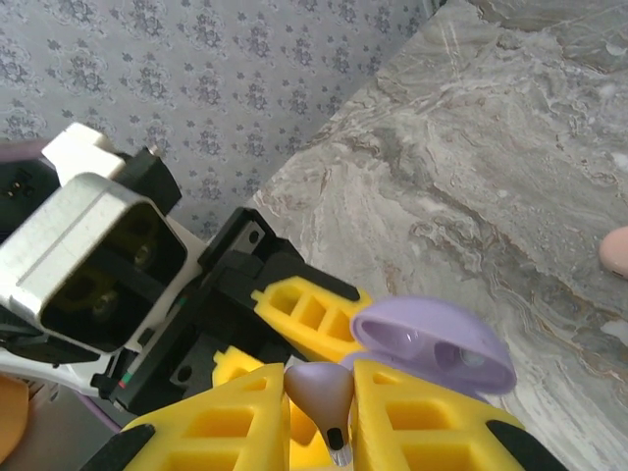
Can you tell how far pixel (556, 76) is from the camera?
487 millimeters
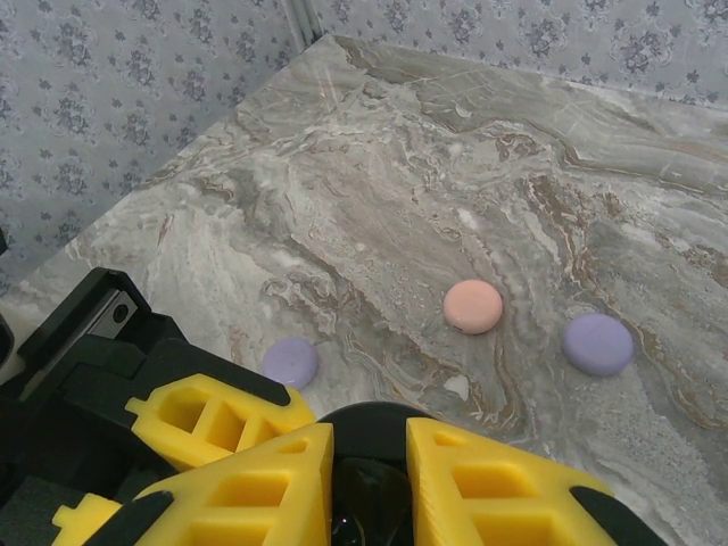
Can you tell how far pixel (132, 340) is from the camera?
145 millimeters
